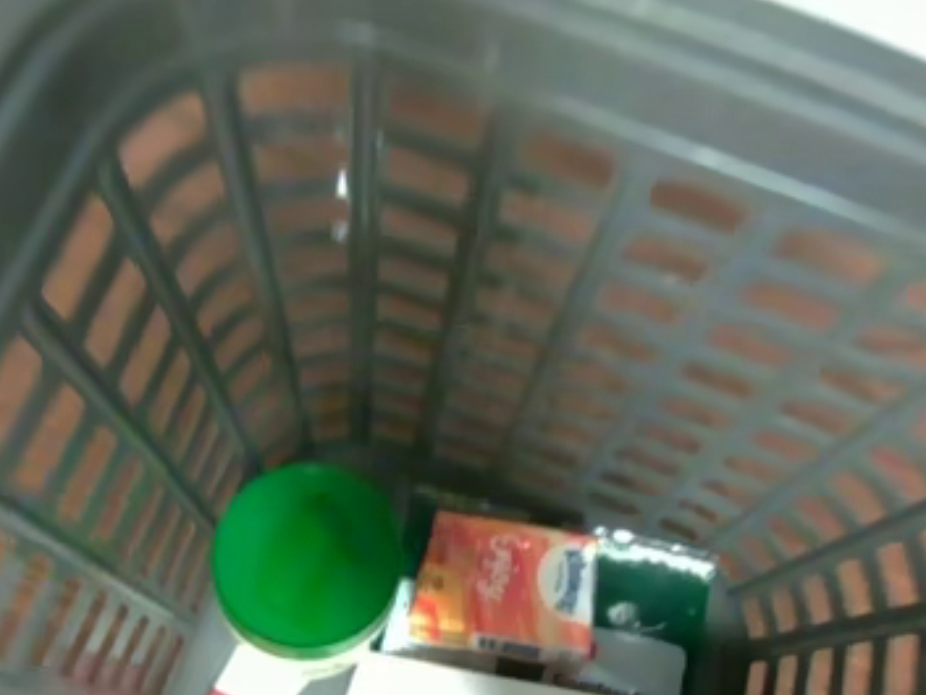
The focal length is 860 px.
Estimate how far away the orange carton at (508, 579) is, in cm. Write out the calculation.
Real span: about 5.2 cm
Endpoints: (497, 653), (517, 524)
Apparent span = sqrt((517 - 497)^2 + (653 - 524)^2) = 131 px
Distance = focal length * real span / apparent span = 860 * 5.2 / 131 = 34.1 cm
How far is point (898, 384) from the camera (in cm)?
23.9
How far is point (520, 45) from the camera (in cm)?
19.3
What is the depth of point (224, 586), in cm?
28.1
